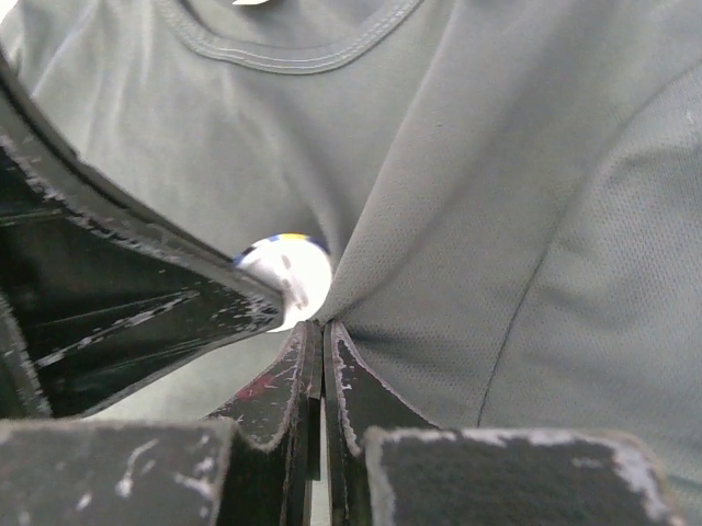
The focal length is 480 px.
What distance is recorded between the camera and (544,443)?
0.033 metres

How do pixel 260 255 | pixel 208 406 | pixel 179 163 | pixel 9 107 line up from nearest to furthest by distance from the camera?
pixel 9 107
pixel 260 255
pixel 208 406
pixel 179 163

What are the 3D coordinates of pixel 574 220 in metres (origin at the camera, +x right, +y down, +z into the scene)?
(0.069, -0.013, 0.149)

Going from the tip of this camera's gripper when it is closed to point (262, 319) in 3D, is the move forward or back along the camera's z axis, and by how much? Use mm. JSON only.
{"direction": "forward", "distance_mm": 21}

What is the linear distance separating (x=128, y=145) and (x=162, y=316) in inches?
5.37

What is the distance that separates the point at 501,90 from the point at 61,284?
0.146 metres

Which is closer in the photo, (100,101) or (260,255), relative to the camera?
(260,255)

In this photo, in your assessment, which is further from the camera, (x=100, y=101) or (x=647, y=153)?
(x=100, y=101)

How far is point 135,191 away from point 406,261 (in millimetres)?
153

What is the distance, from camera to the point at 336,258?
0.598 feet

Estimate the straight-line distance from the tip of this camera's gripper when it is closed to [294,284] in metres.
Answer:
0.028

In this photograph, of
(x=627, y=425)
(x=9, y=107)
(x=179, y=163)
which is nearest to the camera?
(x=9, y=107)

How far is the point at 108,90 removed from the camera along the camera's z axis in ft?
0.838

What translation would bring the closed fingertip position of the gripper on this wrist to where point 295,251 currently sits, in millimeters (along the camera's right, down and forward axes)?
(-11, -26, 18)

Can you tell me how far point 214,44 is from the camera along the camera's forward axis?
226mm

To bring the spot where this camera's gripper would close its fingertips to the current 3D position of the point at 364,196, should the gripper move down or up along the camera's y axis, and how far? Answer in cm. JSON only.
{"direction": "up", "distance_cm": 4.7}

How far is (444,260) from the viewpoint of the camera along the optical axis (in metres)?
0.159

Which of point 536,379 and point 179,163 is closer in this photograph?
point 536,379

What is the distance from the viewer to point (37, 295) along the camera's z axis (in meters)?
0.120

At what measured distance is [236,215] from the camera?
0.208 meters

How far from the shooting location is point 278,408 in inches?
3.20

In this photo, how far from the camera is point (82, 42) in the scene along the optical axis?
270 mm

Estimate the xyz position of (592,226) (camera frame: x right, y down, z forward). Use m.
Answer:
(0.073, -0.011, 0.146)

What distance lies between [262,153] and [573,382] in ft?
0.486

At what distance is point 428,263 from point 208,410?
0.377ft

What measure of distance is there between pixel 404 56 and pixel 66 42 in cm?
21.9

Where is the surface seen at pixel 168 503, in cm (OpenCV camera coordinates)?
(-1.2, 1.5, 3.0)
